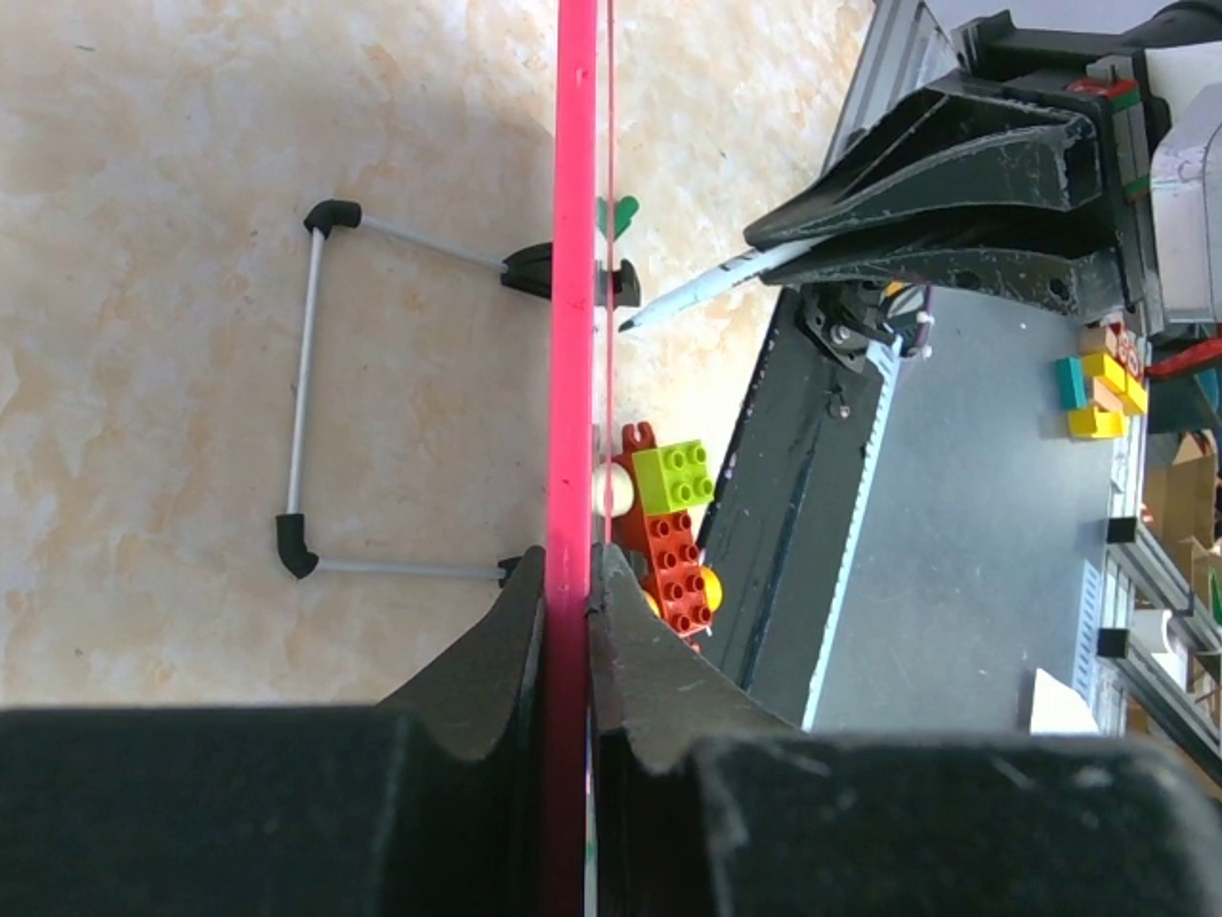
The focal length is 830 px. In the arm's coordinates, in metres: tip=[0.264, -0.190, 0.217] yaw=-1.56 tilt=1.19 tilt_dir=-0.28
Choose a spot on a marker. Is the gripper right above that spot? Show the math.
Marker: pixel (739, 268)
Where the gripper would land: (256, 605)
Offset right in the picture ≈ 0.128 m
Offset up in the picture ≈ 0.123 m
Picture right, in the arm's axes = (cos(yaw), sin(yaw)) = (cos(-1.56), sin(-1.56)) = (0.011, -1.000)
Picture up, in the arm's axes = (-sin(yaw), cos(yaw)) = (1.000, 0.011)
Move = offset right * picture right + offset up * picture up = 0.128 * (0.011, -1.000) + 0.123 * (1.000, 0.011) = (0.124, -0.127) m
Target = tip + move = (0.264, -0.190) + (0.124, -0.127) = (0.388, -0.317) m
Distance to move = sqrt(0.124^2 + (-0.127)^2) = 0.177 m
Lined up (within 0.02 m)? 0.177 >= 0.02, so no
